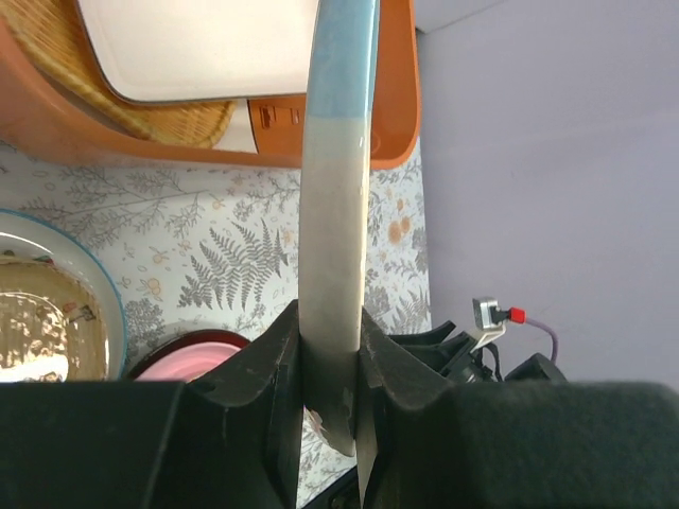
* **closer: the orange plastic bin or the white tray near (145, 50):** the orange plastic bin
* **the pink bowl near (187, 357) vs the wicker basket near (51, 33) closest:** the wicker basket
